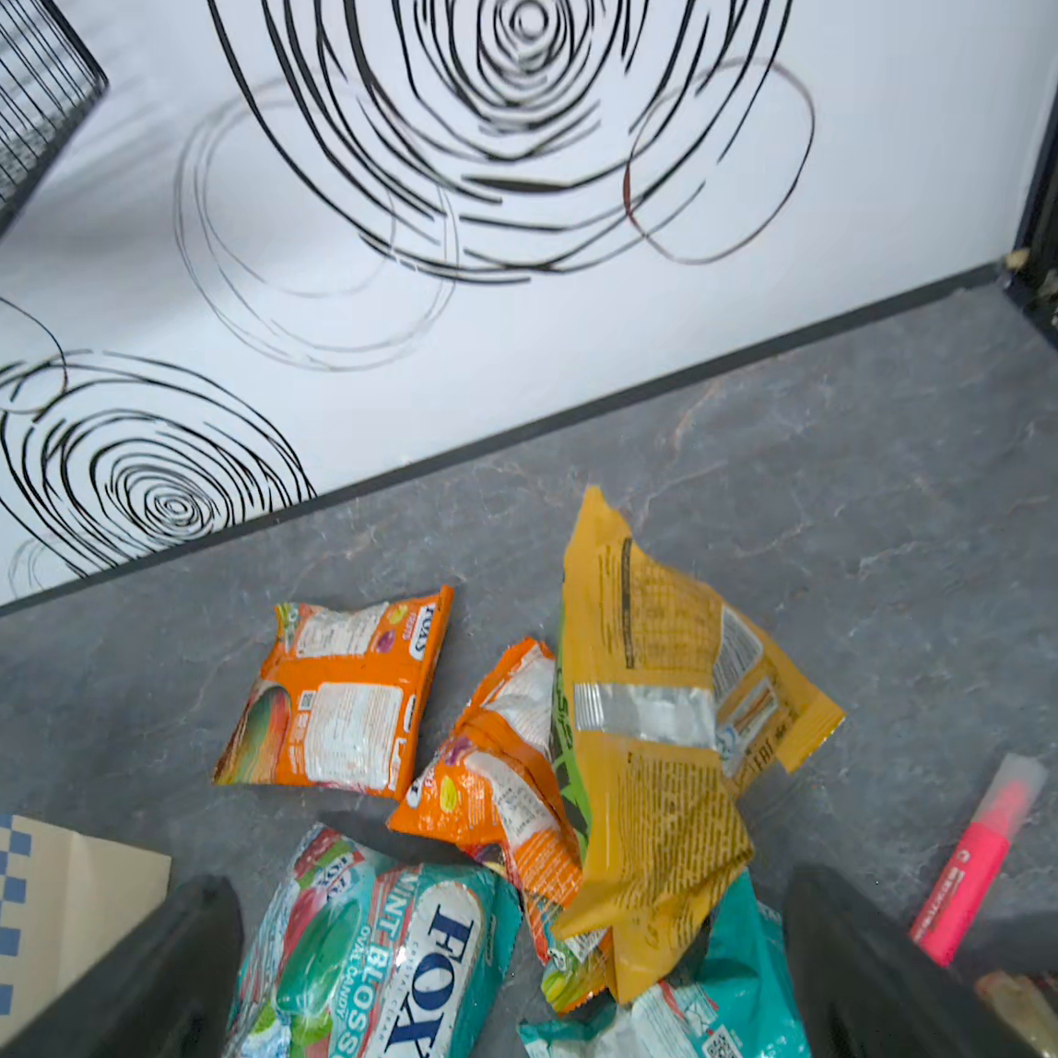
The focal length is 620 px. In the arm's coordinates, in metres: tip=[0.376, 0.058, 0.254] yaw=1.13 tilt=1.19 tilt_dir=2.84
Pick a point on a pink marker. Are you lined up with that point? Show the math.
Pink marker: at (949, 911)
Spot straight below the gripper: (681, 1013)
Error right in the image ≈ 0.109 m
Error up in the image ≈ 0.031 m
Image right, in the arm's axes = (cos(yaw), sin(yaw)) = (cos(1.13), sin(1.13)) = (0.427, 0.904)
Image up, in the arm's axes = (-sin(yaw), cos(yaw)) = (-0.904, 0.427)
Move = error right × image right + error up × image up = 0.109 × (0.427, 0.904) + 0.031 × (-0.904, 0.427) = (0.019, 0.112) m
New position = tip + move = (0.376, 0.058) + (0.019, 0.112) = (0.395, 0.170) m
Length of the move = √(0.019² + 0.112²) = 0.114 m
Lined up (within 0.02 m)? 0.114 ≥ 0.02, so no
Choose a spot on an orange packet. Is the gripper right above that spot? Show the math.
Orange packet: at (335, 704)
Spot straight below the gripper: (681, 1013)
Error right in the image ≈ -0.191 m
Error up in the image ≈ 0.161 m
Image right, in the arm's axes = (cos(yaw), sin(yaw)) = (cos(1.13), sin(1.13)) = (0.427, 0.904)
Image up, in the arm's axes = (-sin(yaw), cos(yaw)) = (-0.904, 0.427)
Move = error right × image right + error up × image up = -0.191 × (0.427, 0.904) + 0.161 × (-0.904, 0.427) = (-0.227, -0.104) m
New position = tip + move = (0.376, 0.058) + (-0.227, -0.104) = (0.149, -0.046) m
Length of the move = √((-0.227)² + (-0.104)²) = 0.250 m
Lined up (within 0.02 m)? 0.250 ≥ 0.02, so no
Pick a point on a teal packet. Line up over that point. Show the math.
Teal packet: at (378, 958)
Spot straight below the gripper: (681, 1013)
Error right in the image ≈ -0.137 m
Error up in the image ≈ 0.026 m
Image right, in the arm's axes = (cos(yaw), sin(yaw)) = (cos(1.13), sin(1.13)) = (0.427, 0.904)
Image up, in the arm's axes = (-sin(yaw), cos(yaw)) = (-0.904, 0.427)
Move = error right × image right + error up × image up = -0.137 × (0.427, 0.904) + 0.026 × (-0.904, 0.427) = (-0.082, -0.113) m
New position = tip + move = (0.376, 0.058) + (-0.082, -0.113) = (0.294, -0.055) m
Length of the move = √((-0.082)² + (-0.113)²) = 0.140 m
Already lined up (within 0.02 m)? 0.140 ≥ 0.02, so no
